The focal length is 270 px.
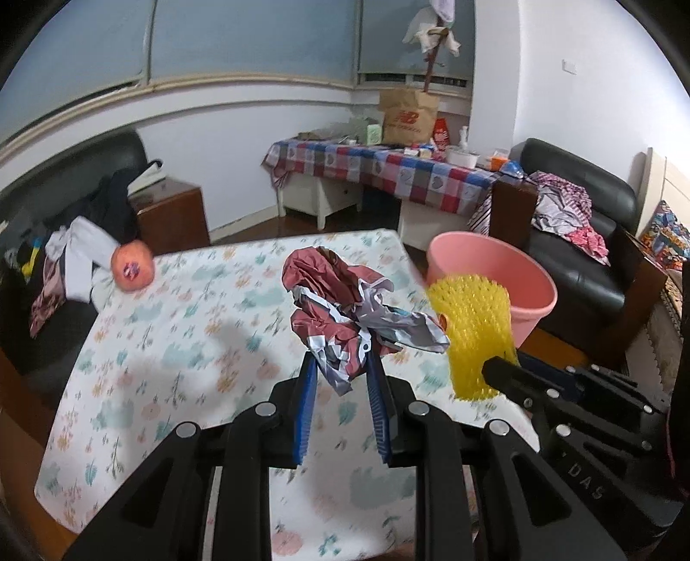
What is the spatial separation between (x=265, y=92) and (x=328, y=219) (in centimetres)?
95.1

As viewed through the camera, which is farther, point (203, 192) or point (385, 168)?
point (203, 192)

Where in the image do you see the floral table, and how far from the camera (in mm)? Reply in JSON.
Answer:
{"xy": [181, 328], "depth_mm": 287}

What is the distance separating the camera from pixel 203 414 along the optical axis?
0.20 m

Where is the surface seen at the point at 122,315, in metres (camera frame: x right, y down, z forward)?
(-0.326, 0.033, 0.292)

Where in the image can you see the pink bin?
(496,276)

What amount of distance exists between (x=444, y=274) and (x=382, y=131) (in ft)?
4.57

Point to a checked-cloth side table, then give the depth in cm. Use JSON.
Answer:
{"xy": [388, 168], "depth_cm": 111.9}

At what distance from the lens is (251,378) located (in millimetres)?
245

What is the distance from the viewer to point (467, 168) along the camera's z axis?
104.9cm

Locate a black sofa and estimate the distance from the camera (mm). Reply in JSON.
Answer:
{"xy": [570, 270], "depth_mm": 757}

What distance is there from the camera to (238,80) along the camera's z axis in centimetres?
100.9

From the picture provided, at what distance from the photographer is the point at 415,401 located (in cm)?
8.3

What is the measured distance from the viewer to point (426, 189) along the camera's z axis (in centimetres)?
106.5

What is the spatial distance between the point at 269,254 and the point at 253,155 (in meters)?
1.34

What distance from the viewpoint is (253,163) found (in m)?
1.45

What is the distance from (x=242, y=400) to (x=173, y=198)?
54.5 centimetres

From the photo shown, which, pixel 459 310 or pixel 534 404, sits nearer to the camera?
pixel 534 404

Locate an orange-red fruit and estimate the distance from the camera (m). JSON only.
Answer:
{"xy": [133, 269], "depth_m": 0.307}

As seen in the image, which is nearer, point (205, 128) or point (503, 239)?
point (503, 239)

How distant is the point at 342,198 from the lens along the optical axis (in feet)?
5.46

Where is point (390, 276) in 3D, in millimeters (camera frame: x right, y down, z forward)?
(70, -25, 392)
